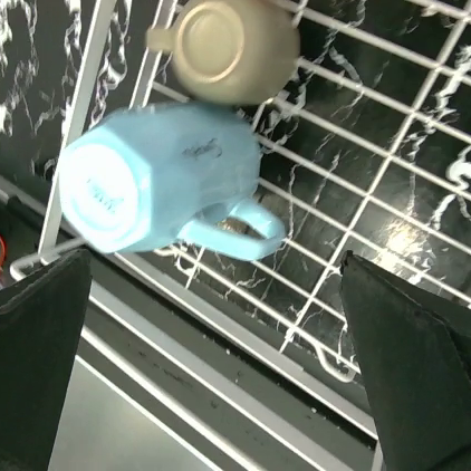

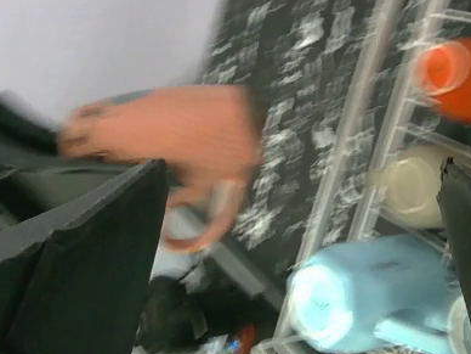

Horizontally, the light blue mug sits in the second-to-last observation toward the left.
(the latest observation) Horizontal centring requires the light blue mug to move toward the left.
